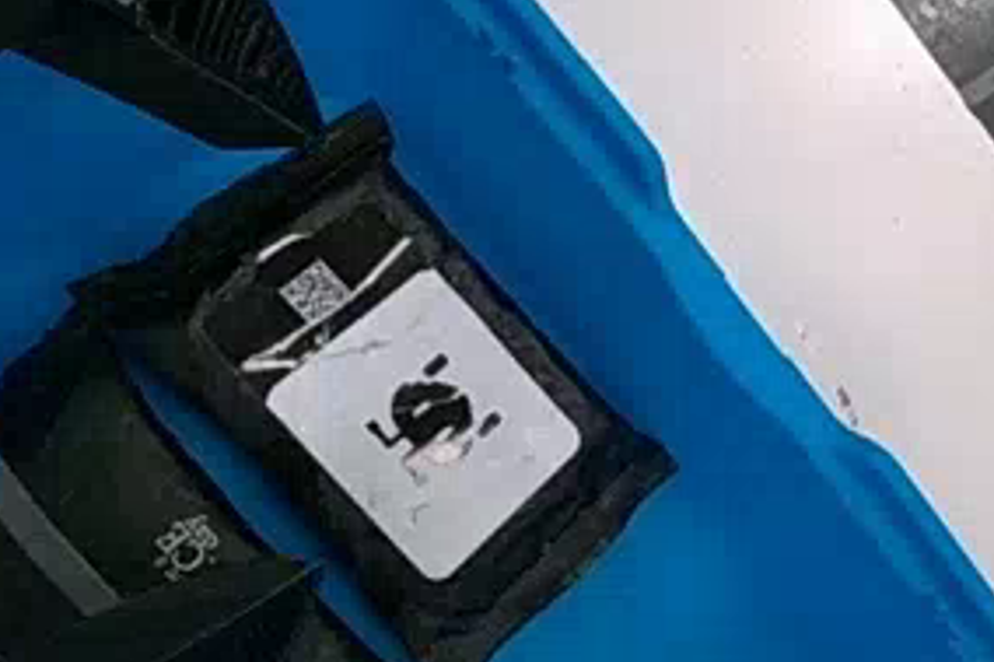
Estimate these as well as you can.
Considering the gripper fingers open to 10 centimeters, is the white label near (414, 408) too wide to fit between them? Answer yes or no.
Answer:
No
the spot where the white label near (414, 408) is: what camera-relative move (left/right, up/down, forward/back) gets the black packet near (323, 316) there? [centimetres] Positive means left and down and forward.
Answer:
-2.3, 2.4, 0.4
